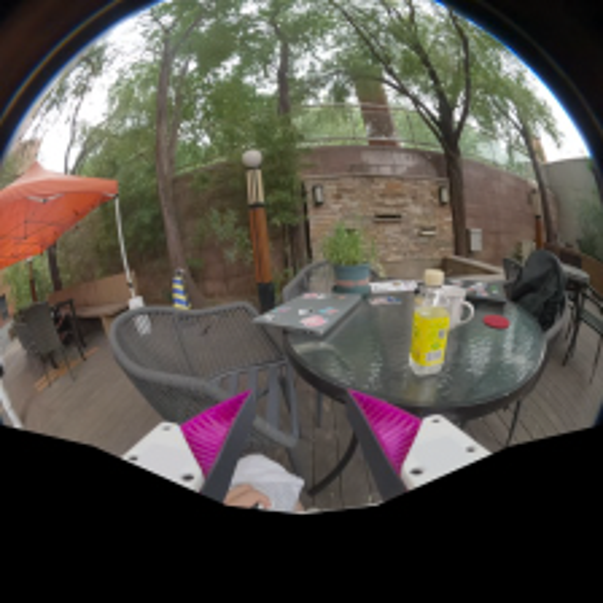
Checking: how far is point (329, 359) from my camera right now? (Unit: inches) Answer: 17.8 inches from the camera.
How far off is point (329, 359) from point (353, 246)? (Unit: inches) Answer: Estimated: 19.2 inches.
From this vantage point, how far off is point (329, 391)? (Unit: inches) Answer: I'd estimate 15.0 inches.
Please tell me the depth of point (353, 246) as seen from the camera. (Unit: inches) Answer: 31.8 inches.
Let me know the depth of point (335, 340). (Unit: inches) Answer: About 21.0 inches.
